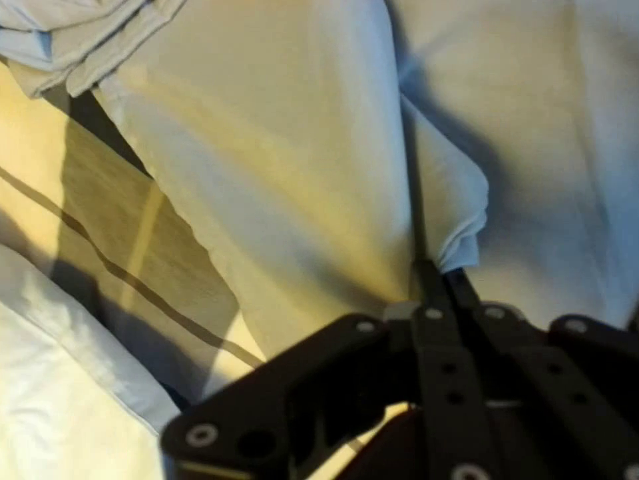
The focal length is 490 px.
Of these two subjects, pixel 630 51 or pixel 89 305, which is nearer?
pixel 630 51

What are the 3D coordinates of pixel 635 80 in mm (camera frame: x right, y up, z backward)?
(121, 61, -181)

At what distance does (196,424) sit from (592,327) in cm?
9.3

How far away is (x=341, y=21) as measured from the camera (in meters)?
0.184

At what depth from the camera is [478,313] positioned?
0.125 meters

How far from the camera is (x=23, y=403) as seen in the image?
0.325m

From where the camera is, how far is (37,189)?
0.356 metres

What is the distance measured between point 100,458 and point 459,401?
1.010 ft

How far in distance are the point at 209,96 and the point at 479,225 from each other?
0.438ft

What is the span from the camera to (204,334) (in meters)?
0.322

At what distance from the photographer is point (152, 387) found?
32.2 cm

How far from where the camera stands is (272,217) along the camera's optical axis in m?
0.219

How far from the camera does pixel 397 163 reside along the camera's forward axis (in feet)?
0.595

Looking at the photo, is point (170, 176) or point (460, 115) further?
point (170, 176)

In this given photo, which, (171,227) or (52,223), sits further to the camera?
(52,223)

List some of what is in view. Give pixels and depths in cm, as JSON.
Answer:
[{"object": "grey t-shirt", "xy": [287, 173], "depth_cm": 21.1}]

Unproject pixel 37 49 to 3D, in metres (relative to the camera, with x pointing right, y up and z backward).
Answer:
(-0.135, 0.091, -0.242)

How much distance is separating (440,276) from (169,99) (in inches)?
6.11
